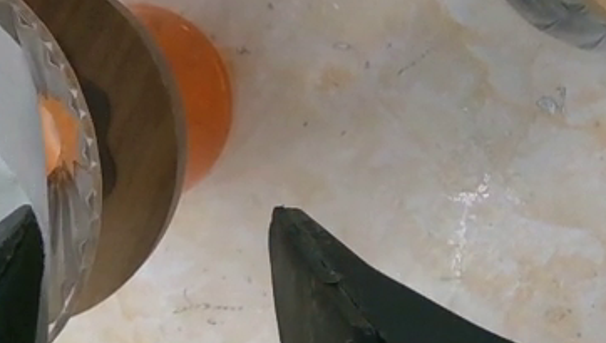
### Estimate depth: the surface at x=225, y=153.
It's roughly 0.323 m from the lens.

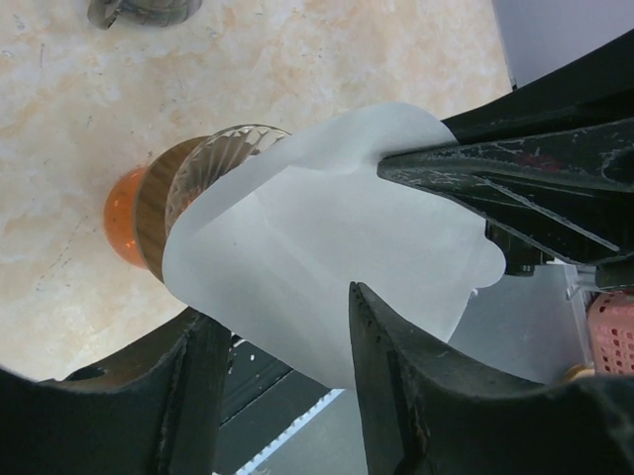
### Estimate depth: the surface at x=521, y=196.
It's roughly 0.134 m from the lens.

